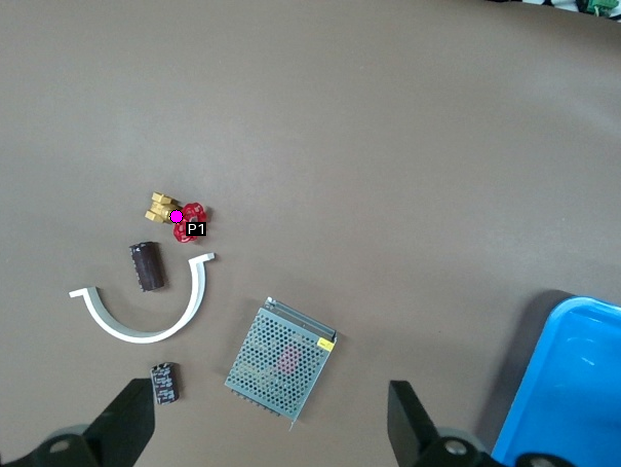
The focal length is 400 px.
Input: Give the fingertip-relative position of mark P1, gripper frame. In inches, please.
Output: left by 5.1 inches / up by 3.0 inches / forward by 12.3 inches
